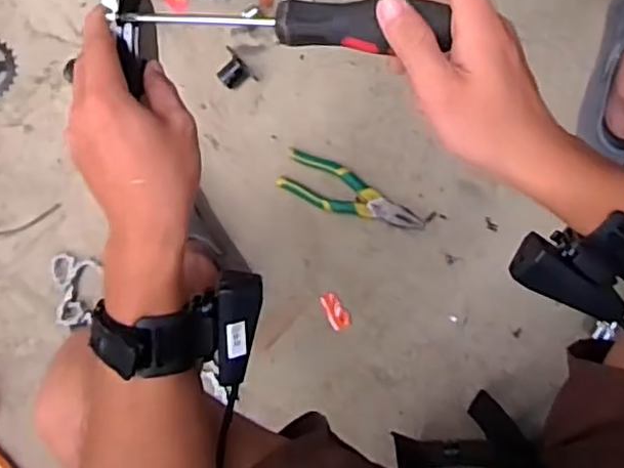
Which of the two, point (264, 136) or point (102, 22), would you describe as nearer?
point (102, 22)

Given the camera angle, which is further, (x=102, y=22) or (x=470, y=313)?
(x=470, y=313)

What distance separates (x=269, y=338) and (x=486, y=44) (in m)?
0.67

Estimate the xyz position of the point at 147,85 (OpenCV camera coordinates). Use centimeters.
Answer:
(-10.5, -9.5, 42.5)

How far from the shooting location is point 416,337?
88.9 centimetres

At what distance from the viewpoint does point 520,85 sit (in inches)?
13.84

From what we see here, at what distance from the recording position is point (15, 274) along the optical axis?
979 millimetres

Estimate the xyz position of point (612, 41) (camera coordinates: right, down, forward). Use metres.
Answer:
(0.364, -0.233, 0.777)

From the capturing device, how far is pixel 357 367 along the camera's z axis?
0.91m

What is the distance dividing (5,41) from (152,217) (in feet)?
2.37

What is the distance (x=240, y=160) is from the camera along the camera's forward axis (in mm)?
921

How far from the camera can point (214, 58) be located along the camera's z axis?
89.1 cm

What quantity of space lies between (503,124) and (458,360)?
1.917 ft

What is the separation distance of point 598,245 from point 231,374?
24.2 cm

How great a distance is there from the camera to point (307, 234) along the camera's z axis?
35.89 inches

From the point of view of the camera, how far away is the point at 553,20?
0.85 m

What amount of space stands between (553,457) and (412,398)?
361 mm

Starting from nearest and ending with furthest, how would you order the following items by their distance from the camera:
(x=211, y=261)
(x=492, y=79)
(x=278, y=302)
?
(x=492, y=79)
(x=211, y=261)
(x=278, y=302)

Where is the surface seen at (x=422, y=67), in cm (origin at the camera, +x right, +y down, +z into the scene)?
(6.0, -9.0, 35.1)

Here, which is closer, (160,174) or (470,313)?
(160,174)

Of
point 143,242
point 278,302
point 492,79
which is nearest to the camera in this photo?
point 492,79

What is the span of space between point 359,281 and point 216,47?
1.208 ft

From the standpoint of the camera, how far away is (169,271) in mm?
391
